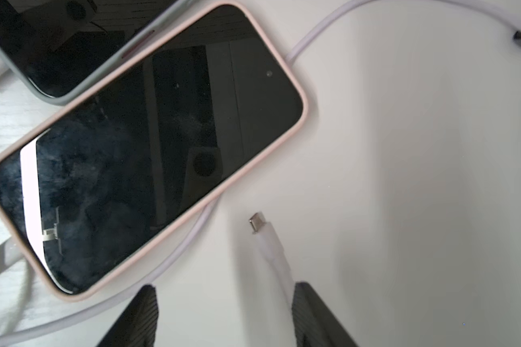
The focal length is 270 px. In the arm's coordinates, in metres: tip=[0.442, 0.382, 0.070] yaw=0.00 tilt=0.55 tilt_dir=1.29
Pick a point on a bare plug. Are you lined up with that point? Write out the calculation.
Bare plug: pixel (256, 221)
Where the gripper would land: (212, 251)
Gap right in the image ≈ 0.024 m
Gap up in the image ≈ 0.014 m
Image right, in the arm's axes = (cos(yaw), sin(yaw)) = (cos(0.00), sin(0.00)) = (1.000, 0.000)
Image up, in the arm's axes = (-sin(yaw), cos(yaw)) = (0.000, 1.000)
Move = gap right × image right + gap up × image up = 0.024 × (1.000, 0.000) + 0.014 × (0.000, 1.000) = (0.024, 0.014) m
Target = tip + move = (0.442, 0.382) + (0.024, 0.014) = (0.466, 0.396) m
Length of the move = √(0.024² + 0.014²) = 0.028 m
Lined up (within 0.02 m)? 0.028 ≥ 0.02, so no
